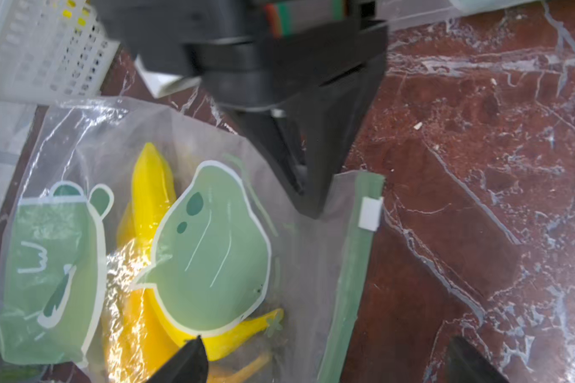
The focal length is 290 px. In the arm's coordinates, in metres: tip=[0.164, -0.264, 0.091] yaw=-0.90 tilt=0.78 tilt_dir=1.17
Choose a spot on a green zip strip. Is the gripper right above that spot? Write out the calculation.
Green zip strip: at (337, 343)
Where the gripper would land: (386, 307)
Error right in the image ≈ -0.029 m
Error up in the image ≈ -0.019 m
Image right, in the arm's axes = (cos(yaw), sin(yaw)) = (cos(-0.90), sin(-0.90)) = (0.622, -0.783)
Image up, in the arm's axes = (-sin(yaw), cos(yaw)) = (0.783, 0.622)
Move = error right × image right + error up × image up = -0.029 × (0.622, -0.783) + (-0.019) × (0.783, 0.622) = (-0.033, 0.011) m
Target = tip + move = (0.164, -0.264) + (-0.033, 0.011) = (0.131, -0.253) m
Length of the move = √((-0.033)² + 0.011²) = 0.035 m
Lined up (within 0.02 m)? 0.035 ≥ 0.02, so no
